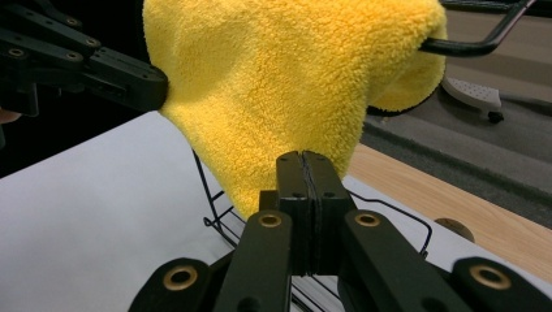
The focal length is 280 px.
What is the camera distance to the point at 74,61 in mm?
151

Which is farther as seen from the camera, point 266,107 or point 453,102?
point 453,102

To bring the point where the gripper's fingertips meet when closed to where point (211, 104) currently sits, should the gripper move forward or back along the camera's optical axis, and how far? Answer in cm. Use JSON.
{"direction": "forward", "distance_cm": 4.8}

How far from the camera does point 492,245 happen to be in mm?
335

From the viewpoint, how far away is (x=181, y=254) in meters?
0.332

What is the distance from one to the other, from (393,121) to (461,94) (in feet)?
1.281

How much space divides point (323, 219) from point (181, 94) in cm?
13.2

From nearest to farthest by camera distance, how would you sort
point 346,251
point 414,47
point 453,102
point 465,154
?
point 346,251 → point 414,47 → point 465,154 → point 453,102

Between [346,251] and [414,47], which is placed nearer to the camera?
[346,251]

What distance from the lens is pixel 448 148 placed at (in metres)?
1.344

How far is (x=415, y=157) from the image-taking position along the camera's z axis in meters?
1.316

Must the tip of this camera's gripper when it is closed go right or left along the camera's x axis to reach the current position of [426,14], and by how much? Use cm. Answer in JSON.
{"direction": "right", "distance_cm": 4.5}

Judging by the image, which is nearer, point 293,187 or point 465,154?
point 293,187

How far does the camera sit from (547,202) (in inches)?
42.47

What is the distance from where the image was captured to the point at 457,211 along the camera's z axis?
1.232 ft

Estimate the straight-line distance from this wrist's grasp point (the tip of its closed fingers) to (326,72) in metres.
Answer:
0.043

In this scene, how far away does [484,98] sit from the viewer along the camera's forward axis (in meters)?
1.456

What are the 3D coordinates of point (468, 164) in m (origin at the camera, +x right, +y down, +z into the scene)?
(0.864, 0.040, 1.261)

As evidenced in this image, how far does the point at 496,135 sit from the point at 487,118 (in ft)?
0.495

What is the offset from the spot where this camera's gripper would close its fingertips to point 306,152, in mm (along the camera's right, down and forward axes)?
(4, -8, 2)

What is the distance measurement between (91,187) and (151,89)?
342mm

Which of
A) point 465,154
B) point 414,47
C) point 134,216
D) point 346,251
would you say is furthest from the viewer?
point 465,154

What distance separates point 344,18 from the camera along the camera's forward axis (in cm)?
11.2

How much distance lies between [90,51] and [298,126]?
138mm

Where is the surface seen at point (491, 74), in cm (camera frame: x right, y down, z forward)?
(86.0, -32.3, 111.8)

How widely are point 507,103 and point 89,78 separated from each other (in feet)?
6.712

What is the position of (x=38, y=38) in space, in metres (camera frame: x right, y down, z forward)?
(-0.138, -0.068, 0.163)
